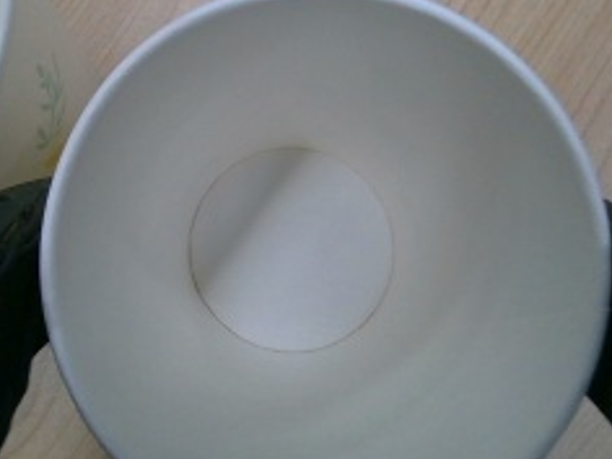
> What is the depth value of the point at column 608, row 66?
15.7 cm
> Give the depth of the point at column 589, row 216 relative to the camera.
7.7 cm
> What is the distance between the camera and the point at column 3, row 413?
6.9 cm
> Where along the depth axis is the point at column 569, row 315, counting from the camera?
8.1 cm
